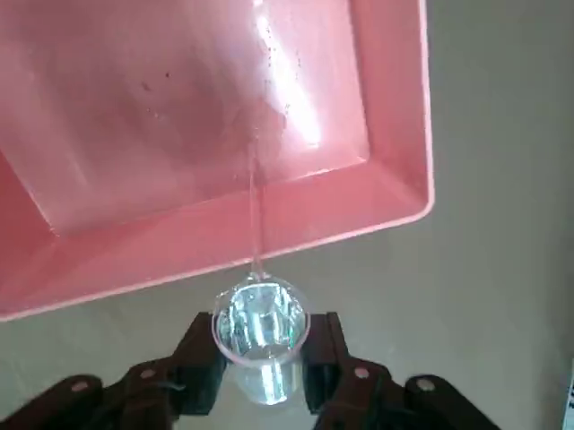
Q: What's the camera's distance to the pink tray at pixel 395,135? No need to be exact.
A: 25 cm
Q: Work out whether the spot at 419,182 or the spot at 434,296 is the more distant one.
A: The spot at 434,296
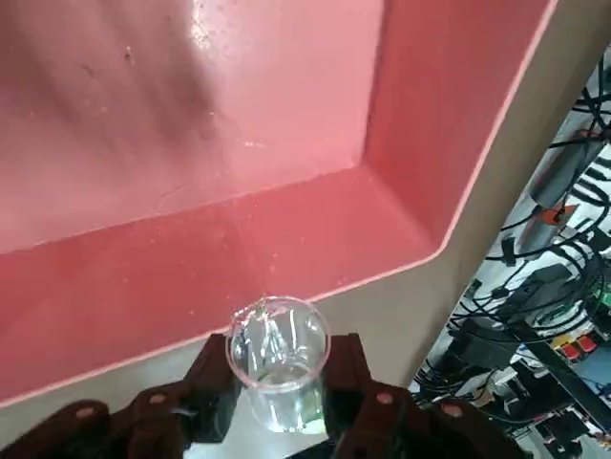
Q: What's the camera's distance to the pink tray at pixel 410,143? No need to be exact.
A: 24 cm
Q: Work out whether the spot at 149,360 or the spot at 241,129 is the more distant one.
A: The spot at 149,360
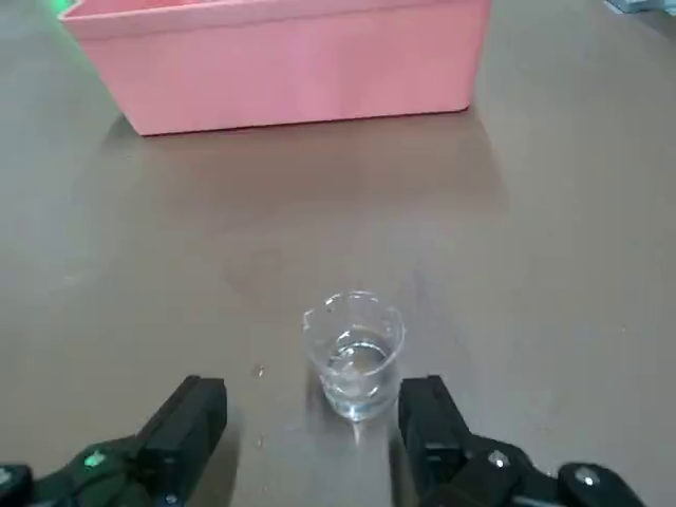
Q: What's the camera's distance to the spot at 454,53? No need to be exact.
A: 30 cm
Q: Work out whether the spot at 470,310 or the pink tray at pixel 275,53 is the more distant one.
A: The pink tray at pixel 275,53
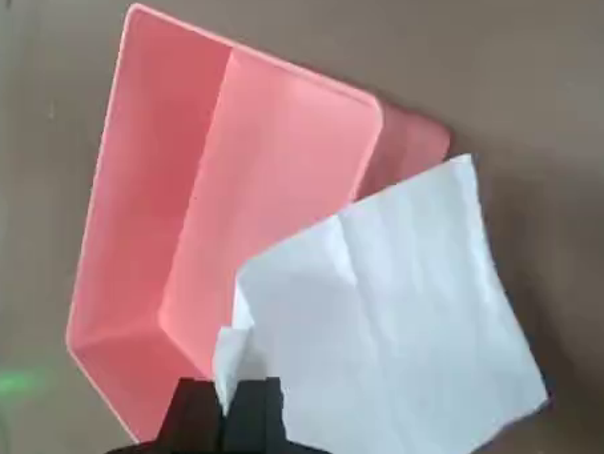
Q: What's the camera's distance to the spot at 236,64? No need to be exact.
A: 45 cm
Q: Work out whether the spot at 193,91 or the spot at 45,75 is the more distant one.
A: The spot at 45,75
